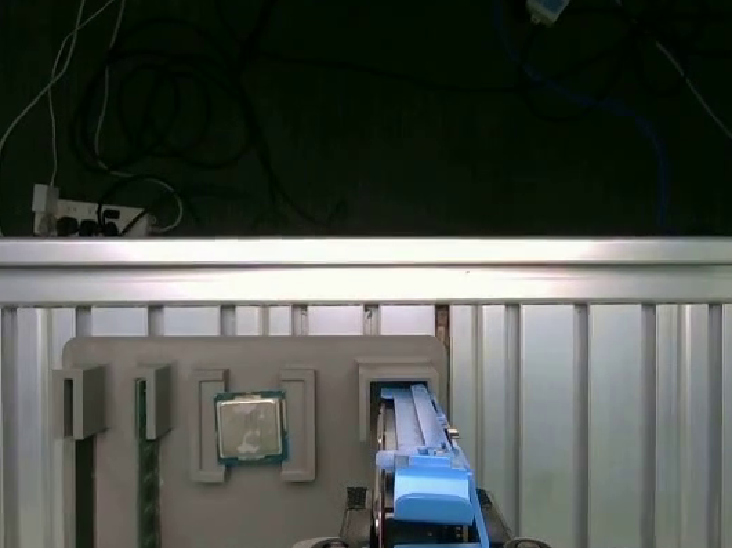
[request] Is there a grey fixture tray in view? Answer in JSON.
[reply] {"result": true}
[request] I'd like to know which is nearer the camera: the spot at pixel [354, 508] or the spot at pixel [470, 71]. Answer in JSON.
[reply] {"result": "spot at pixel [354, 508]"}
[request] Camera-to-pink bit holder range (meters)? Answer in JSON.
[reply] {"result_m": null}
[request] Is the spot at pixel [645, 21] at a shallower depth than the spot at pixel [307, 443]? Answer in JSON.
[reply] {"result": false}
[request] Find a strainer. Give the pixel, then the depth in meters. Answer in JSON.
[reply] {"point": null, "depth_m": null}
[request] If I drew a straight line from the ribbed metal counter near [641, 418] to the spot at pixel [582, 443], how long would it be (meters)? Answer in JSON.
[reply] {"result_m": 0.037}
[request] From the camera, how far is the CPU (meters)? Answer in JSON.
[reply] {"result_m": 0.282}
